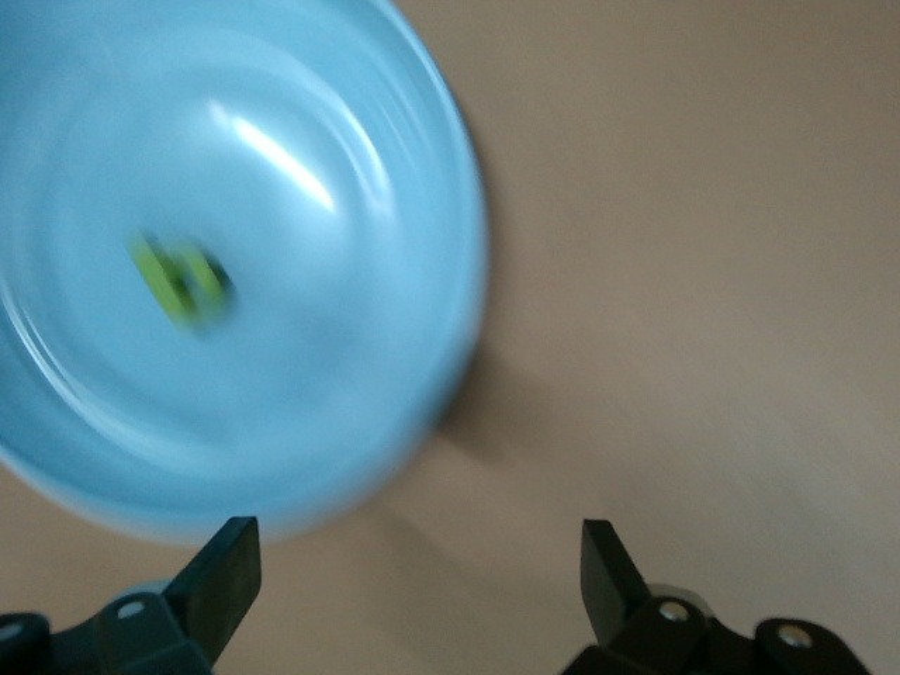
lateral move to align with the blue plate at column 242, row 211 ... 6.4cm left
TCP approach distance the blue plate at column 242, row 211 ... 3.4cm
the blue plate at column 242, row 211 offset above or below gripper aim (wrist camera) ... 10.6cm up
